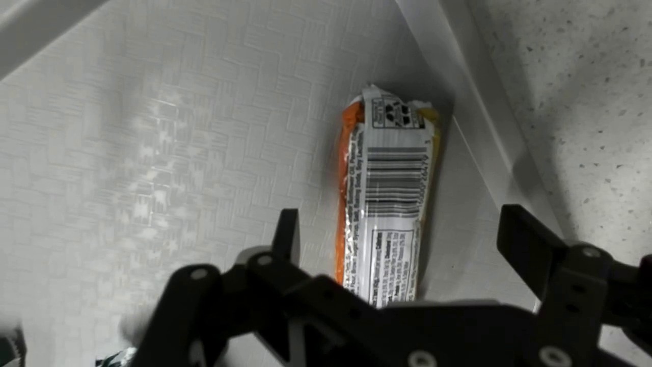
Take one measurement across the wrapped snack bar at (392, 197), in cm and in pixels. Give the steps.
Real size ≈ 4.0 cm
Endpoints: (339, 190), (427, 203)
Size in pixels = sqrt((427 - 339)^2 + (203 - 190)^2) = 89 px
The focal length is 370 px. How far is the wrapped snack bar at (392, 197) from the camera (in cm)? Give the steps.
Depth = focal length * real size / size in pixels = 370 * 4.0 / 89 = 16.6 cm
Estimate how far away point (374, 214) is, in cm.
16.3
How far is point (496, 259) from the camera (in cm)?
20.7
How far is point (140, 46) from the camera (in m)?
0.162
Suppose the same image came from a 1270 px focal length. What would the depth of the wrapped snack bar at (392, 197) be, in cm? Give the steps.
Depth = focal length * real size / size in pixels = 1270 * 4.0 / 89 = 57.1 cm
